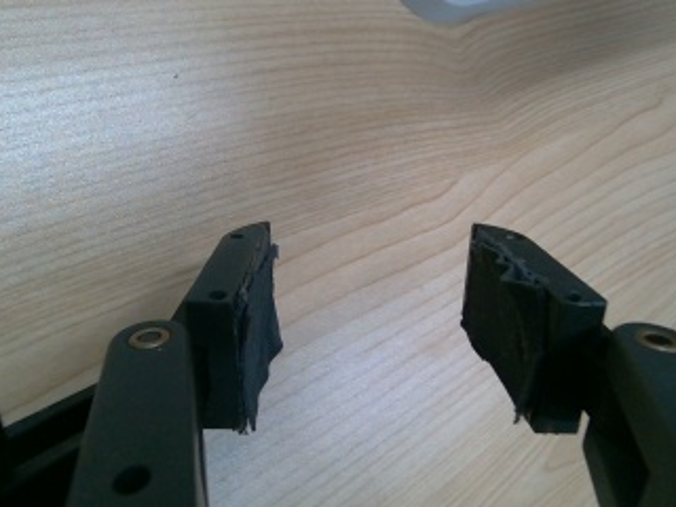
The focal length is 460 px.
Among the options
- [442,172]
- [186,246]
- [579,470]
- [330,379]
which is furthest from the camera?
[579,470]

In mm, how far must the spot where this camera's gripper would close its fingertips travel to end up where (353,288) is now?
32

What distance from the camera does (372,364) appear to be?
0.150 meters

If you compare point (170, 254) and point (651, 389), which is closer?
point (651, 389)

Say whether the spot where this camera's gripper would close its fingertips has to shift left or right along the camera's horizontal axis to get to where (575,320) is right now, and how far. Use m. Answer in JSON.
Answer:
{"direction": "right", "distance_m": 0.031}

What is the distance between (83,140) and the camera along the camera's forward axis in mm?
106

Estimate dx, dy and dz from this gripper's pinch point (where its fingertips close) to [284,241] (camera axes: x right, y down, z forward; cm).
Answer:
(-2.2, -1.1, 2.0)

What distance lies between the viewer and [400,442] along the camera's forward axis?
15.6 cm

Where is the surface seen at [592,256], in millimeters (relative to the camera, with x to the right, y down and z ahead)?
(116, 1, 212)

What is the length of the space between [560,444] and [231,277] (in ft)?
0.611

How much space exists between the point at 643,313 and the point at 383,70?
0.187 meters

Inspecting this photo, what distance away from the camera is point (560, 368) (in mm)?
76

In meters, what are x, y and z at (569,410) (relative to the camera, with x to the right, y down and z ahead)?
(0.039, 0.027, 0.079)

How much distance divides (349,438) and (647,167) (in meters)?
0.205

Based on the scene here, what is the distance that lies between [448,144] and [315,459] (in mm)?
115

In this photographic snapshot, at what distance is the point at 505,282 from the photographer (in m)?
0.084

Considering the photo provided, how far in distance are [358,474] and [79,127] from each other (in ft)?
0.420

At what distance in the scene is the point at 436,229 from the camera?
0.163 metres

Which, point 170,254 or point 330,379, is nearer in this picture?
point 170,254

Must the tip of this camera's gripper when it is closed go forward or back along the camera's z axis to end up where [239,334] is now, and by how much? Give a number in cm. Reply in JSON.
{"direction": "back", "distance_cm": 3.7}

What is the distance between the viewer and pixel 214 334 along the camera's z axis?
0.073m

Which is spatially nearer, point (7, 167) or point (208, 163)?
point (7, 167)

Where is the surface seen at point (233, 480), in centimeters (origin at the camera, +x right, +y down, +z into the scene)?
(-2.9, 6.3, 12.6)

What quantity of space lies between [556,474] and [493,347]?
0.484ft

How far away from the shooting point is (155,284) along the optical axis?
0.115m

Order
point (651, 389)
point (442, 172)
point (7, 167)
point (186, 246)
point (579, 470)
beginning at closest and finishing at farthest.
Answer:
point (651, 389) → point (7, 167) → point (186, 246) → point (442, 172) → point (579, 470)

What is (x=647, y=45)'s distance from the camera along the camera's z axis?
23.5 cm
